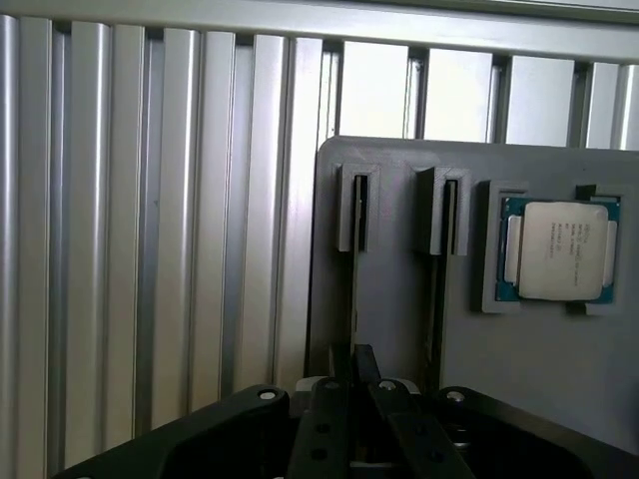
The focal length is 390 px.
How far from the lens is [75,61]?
17.3 centimetres

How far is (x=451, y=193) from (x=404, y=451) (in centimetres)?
10.1

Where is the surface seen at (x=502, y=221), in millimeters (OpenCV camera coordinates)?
(79, -10, 168)

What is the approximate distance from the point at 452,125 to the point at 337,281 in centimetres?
9.0

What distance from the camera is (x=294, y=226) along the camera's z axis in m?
0.181

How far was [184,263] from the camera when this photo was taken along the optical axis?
0.594 ft

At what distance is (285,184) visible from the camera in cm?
18.1

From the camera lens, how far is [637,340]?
0.184 metres

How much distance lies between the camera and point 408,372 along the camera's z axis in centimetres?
18.0

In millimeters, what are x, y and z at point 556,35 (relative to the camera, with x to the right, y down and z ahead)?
(111, -98, 182)

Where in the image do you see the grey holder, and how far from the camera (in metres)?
(540, 369), 0.183 metres

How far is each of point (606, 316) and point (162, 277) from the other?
20.8cm

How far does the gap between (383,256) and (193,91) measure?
0.114m

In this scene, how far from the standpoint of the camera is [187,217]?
0.591ft

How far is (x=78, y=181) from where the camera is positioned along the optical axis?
0.577 ft
